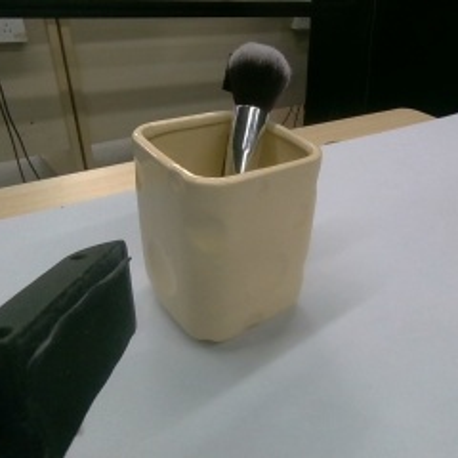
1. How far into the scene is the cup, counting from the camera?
about 189 mm
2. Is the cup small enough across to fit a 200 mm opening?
yes
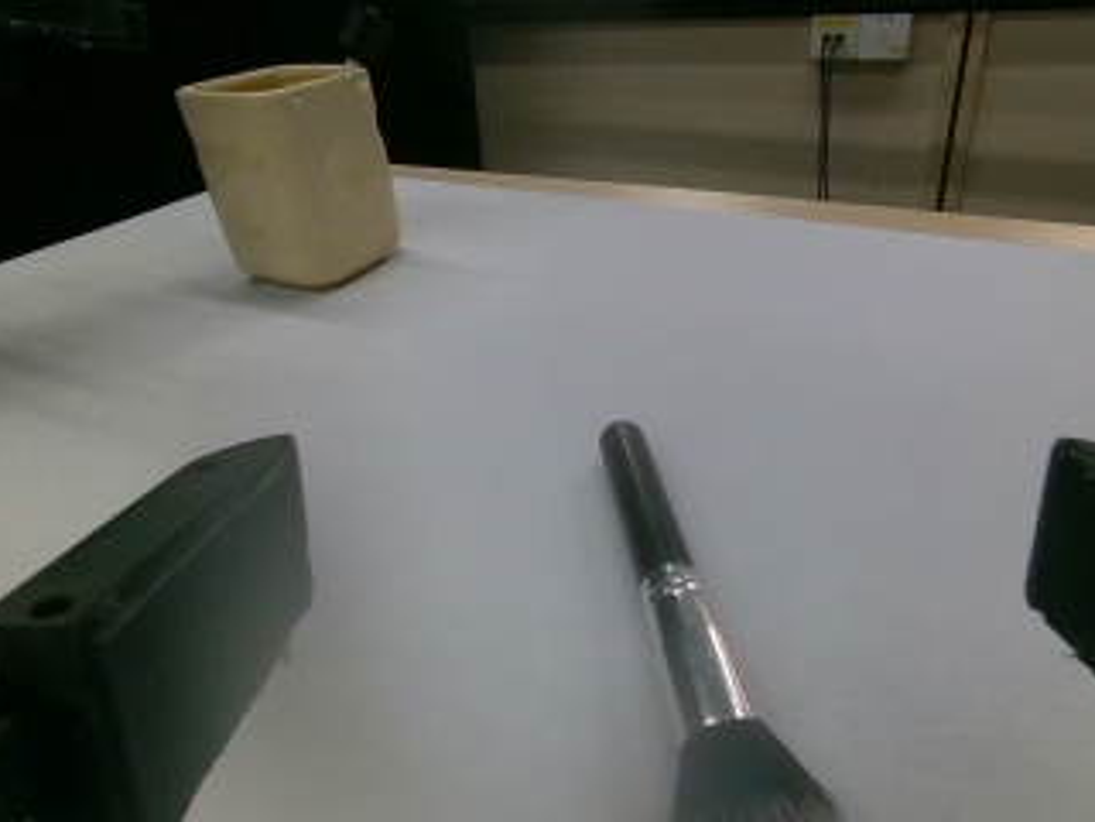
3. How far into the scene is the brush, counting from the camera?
about 141 mm
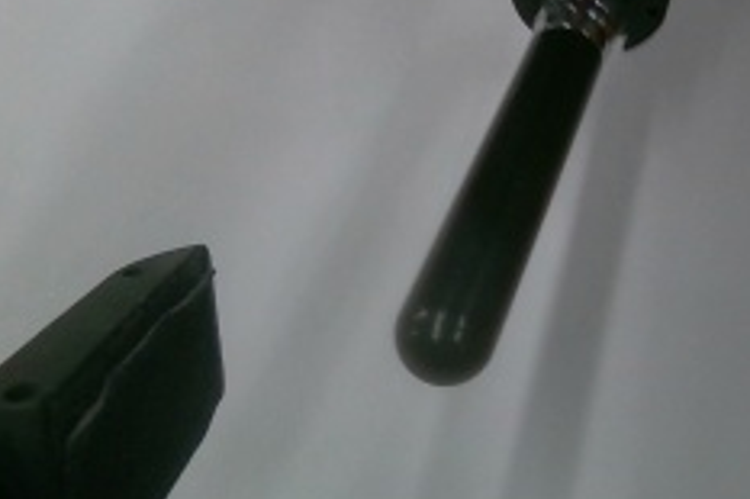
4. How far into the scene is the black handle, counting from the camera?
about 106 mm
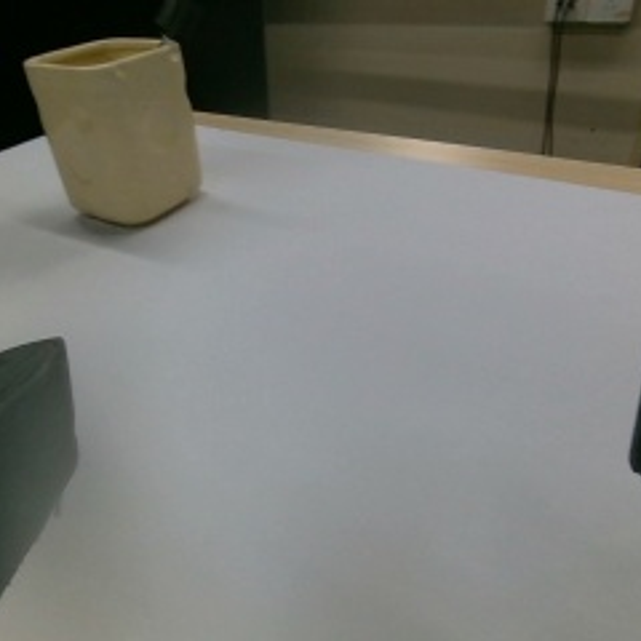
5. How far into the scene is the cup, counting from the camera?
about 348 mm
